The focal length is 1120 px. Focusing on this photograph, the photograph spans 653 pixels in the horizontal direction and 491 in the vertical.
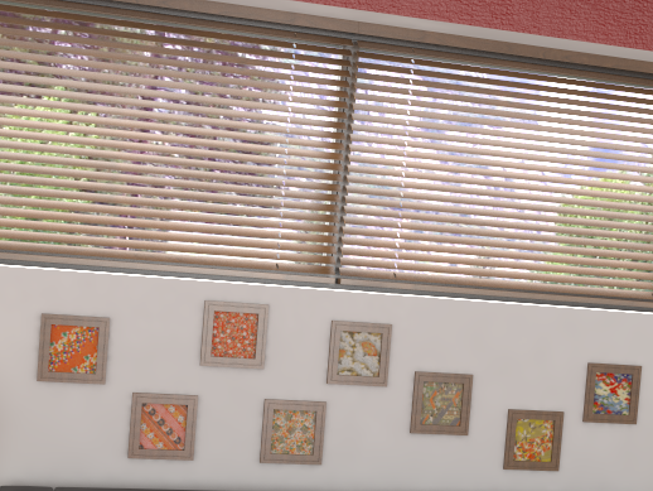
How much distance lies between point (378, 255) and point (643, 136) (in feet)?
3.74

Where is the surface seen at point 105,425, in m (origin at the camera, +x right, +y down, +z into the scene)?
(-0.67, 0.54, 3.32)

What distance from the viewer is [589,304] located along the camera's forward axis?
4.11m

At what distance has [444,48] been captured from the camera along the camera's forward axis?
3.95 meters

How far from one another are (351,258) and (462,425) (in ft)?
2.25

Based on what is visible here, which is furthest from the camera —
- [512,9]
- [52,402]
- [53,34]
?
[512,9]

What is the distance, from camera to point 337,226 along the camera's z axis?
385cm

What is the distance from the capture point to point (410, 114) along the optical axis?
388 centimetres

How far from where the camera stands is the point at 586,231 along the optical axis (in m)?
4.08

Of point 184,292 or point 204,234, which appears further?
point 204,234

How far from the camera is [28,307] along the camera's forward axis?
326 centimetres

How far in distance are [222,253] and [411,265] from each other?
67 centimetres

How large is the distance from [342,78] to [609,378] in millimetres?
1360

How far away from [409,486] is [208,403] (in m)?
0.72

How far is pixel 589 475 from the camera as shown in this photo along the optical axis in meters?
3.77

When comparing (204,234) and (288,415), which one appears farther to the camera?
(204,234)

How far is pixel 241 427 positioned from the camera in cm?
344

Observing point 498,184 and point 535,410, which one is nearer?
point 535,410

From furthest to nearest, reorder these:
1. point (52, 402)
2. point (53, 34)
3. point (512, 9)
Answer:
point (512, 9)
point (53, 34)
point (52, 402)

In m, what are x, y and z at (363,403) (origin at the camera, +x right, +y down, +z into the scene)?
(0.12, 0.50, 3.55)

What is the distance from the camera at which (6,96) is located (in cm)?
352

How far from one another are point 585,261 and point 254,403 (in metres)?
1.39

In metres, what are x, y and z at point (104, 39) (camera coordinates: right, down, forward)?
(-0.72, -0.66, 3.65)
